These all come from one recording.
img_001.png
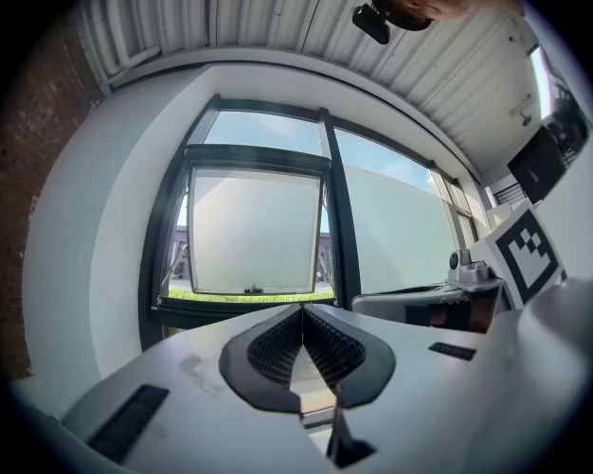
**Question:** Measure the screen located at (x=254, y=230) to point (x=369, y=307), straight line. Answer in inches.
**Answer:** Straight line: 31.6 inches.

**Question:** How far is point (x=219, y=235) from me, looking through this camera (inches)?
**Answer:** Depth: 31.7 inches.

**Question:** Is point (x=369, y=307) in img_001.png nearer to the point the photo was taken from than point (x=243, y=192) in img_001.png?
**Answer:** yes

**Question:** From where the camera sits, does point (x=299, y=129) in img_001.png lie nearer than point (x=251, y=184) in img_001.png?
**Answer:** no

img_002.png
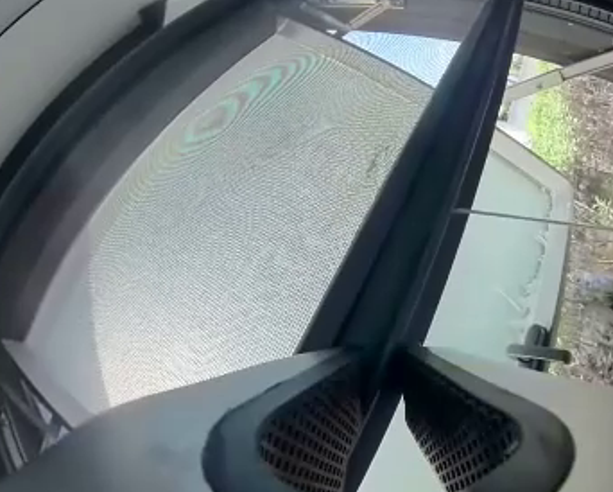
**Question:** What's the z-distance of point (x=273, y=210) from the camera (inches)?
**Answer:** Maybe 16.4 inches.

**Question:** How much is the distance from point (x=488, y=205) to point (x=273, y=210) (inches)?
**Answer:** Approximately 15.1 inches.

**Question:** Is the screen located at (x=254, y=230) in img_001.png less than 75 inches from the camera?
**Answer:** yes

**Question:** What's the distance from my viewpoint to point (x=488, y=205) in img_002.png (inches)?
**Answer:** Maybe 16.6 inches.

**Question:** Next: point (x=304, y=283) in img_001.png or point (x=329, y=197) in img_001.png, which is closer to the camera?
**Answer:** Looks like point (x=329, y=197) in img_001.png.

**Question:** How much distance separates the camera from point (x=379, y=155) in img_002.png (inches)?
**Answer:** Its depth is about 17.4 inches.

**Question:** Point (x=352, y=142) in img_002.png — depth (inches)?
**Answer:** It's roughly 17.6 inches from the lens.

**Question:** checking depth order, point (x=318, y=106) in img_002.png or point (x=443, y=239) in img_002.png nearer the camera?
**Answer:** That's point (x=443, y=239) in img_002.png.

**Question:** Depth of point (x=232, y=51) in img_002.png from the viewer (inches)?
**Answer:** 18.4 inches from the camera.

